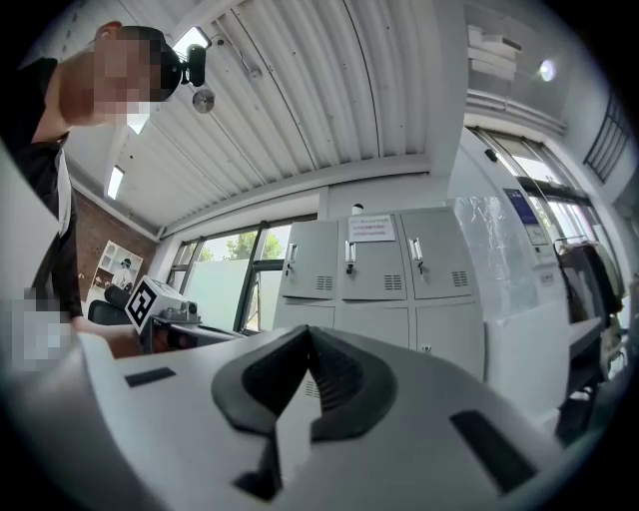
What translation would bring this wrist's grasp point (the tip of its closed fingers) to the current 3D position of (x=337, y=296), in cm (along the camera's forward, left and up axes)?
(51.7, -10.3, -12.7)

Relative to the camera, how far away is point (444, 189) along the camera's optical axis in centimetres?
115.3

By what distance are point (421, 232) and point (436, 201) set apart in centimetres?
90.7

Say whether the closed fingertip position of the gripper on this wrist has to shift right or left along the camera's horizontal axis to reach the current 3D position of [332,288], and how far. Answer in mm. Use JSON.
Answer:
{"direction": "right", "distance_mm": 83}

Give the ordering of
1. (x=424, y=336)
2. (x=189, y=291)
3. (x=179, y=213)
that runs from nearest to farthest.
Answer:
(x=424, y=336) → (x=189, y=291) → (x=179, y=213)

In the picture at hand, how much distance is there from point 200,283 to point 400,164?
315.8cm

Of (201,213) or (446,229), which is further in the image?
(201,213)

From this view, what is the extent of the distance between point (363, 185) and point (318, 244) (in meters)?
1.116

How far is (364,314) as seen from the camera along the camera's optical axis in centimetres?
55.6

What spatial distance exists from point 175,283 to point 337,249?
136.37 inches

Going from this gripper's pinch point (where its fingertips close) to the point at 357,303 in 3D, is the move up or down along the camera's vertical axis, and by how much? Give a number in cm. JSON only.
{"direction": "down", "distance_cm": 14.7}

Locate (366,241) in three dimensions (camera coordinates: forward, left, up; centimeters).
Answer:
(68.4, -24.1, 6.4)

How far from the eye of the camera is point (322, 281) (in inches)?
26.23

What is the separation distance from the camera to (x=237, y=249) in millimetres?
2115

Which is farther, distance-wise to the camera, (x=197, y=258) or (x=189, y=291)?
(x=197, y=258)

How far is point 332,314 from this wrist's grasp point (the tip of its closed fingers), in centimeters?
53.4

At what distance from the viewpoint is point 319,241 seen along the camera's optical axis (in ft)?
2.485

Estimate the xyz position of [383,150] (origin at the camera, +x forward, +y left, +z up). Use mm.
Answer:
(1329, -723, 1103)

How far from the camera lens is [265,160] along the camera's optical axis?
5.004ft

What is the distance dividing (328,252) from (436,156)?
1.473 m

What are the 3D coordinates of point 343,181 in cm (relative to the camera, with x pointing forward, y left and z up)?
(152.6, -30.9, 79.6)

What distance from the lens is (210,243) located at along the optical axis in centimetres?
247.2

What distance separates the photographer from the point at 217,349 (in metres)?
0.062

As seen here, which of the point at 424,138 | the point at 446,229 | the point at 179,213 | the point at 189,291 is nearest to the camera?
the point at 446,229

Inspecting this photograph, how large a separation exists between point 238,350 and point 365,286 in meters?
0.593

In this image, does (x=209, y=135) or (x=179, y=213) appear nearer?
(x=209, y=135)

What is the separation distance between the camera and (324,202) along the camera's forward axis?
59.18 inches
